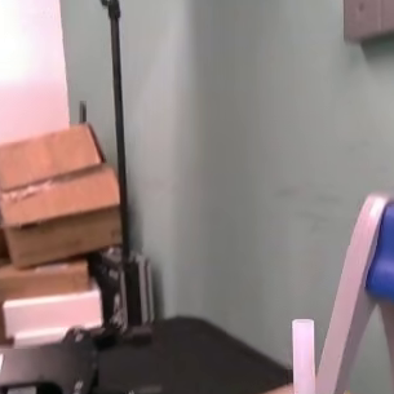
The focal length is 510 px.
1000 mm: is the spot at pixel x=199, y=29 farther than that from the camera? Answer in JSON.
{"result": true}
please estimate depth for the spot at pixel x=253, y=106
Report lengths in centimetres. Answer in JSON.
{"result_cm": 120.3}
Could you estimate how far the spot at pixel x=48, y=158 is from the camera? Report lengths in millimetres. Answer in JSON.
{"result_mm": 1876}
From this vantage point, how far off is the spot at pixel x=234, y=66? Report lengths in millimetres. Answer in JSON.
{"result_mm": 1264}
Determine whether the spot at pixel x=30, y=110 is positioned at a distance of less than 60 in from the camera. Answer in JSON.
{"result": false}
